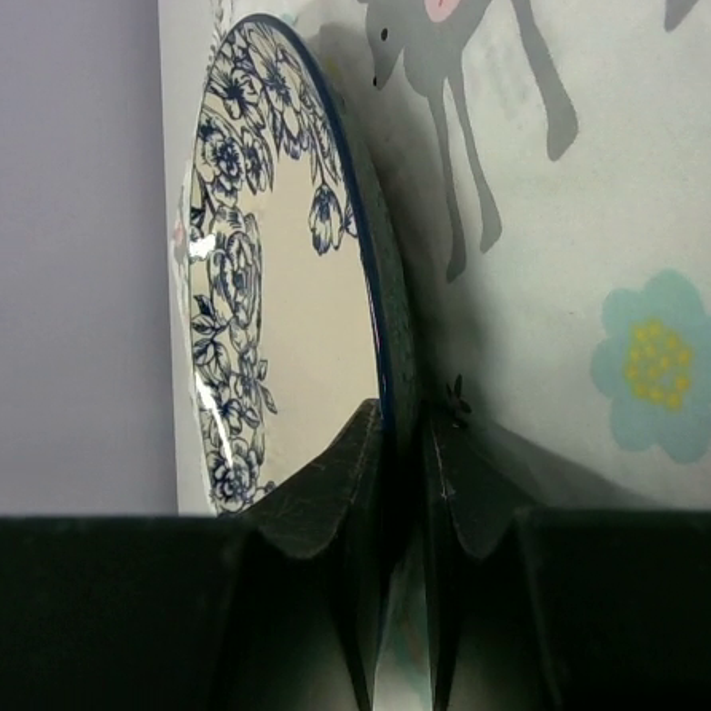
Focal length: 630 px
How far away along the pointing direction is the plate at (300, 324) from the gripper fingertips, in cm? Looks like 5.6 centimetres.
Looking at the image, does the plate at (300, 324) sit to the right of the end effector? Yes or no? no
